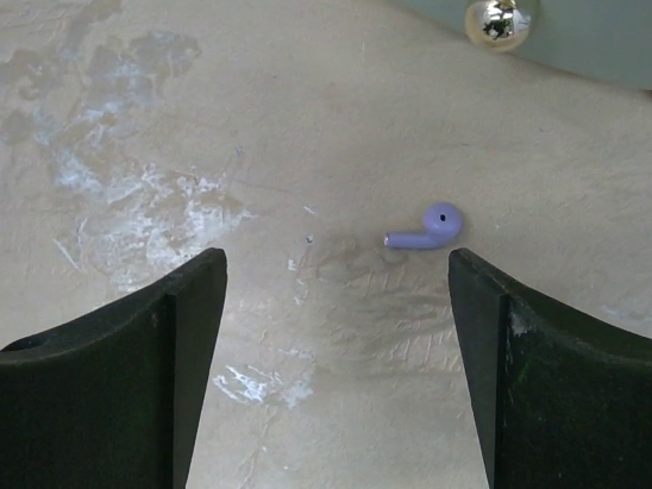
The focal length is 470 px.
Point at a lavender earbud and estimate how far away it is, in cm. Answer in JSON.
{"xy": [443, 218], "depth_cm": 19.7}
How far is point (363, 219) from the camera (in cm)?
20.8
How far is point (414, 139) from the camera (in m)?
0.208
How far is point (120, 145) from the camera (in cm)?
22.9
